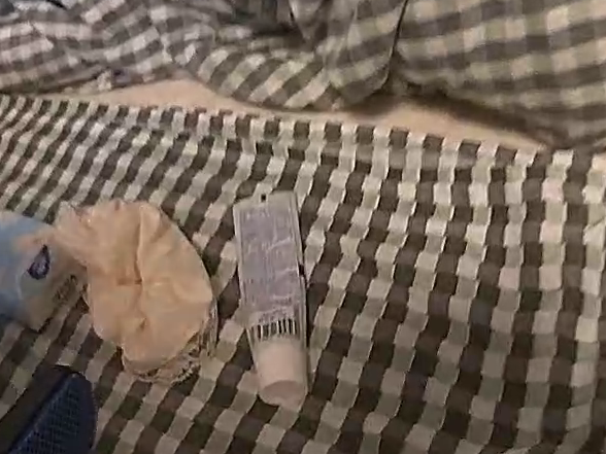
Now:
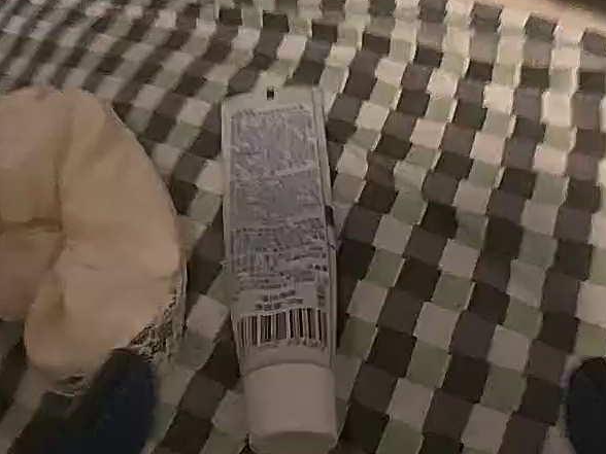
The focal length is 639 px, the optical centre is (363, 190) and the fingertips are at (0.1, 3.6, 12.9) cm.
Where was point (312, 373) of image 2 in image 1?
[291, 352]
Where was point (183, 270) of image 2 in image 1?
[215, 304]
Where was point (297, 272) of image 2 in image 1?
[282, 300]
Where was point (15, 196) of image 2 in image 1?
[109, 266]
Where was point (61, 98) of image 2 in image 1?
[130, 207]
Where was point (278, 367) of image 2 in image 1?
[271, 350]
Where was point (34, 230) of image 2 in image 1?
[122, 285]
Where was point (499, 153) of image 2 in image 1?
[405, 225]
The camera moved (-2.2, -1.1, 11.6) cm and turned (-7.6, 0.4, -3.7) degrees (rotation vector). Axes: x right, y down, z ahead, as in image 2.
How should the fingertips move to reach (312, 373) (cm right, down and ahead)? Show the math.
In image 1: (291, 352)
Lens distortion: small
Corrected for the turn = (291, 352) rotated by (7.6, -0.4, 3.7) degrees = (281, 259)
Parallax in y = 259 − 373 = -114 px
Pixels from centre = 259 − 190 = 69 px
Depth = (focal length × move down − pixels from centre × move ahead) / parallax = (639 × (-1.1) − 69 × 11.6) / (-114) = (-702.9 − 800.4) / (-114) = -1503.3 / (-114) = 13.2 cm
Right of the camera = (x − centre x) × depth / focal length = (312 − 363) × 13.2 / 639 = -1.1 cm
Down from the camera = (y − centre y) × depth / focal length = (373 − 190) × 13.2 / 639 = 3.8 cm
Offset = (right, down, depth) − fingertips = (-1.1, 3.8, 13.2) − (0.1, 3.6, 12.9) = (-1.2, 0.2, 0.3) cm
Would closing now pinch that exact spot? yes
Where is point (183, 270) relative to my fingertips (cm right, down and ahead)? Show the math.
In image 1: (215, 304)
Lens distortion: small
Corrected for the turn = (215, 304) rotated by (7.6, -0.4, 3.7) degrees = (208, 208)
Parallax in y = 208 − 270 = -62 px
Pixels from centre = 208 − 190 = 18 px
Depth = (focal length × move down − pixels from centre × move ahead) / parallax = (639 × (-1.1) − 18 × 11.6) / (-62) = (-702.9 − 208.8) / (-62) = -911.7 / (-62) = 14.7 cm
Right of the camera ≈ -4.3 cm
Down from the camera ≈ 1.9 cm
Offset = (right, down, depth) − fingertips = (-4.3, 1.9, 14.7) − (0.1, 3.6, 12.9) = (-4.4, -1.7, 1.8) cm
Would closing now pinch that exact spot? no
